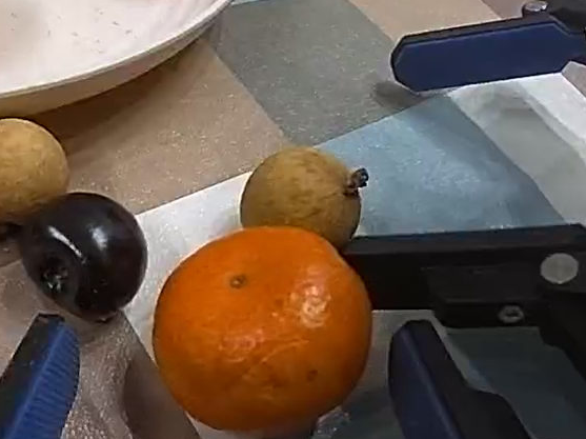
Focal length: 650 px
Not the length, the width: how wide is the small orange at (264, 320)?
~38 millimetres
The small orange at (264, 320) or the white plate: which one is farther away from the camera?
the white plate
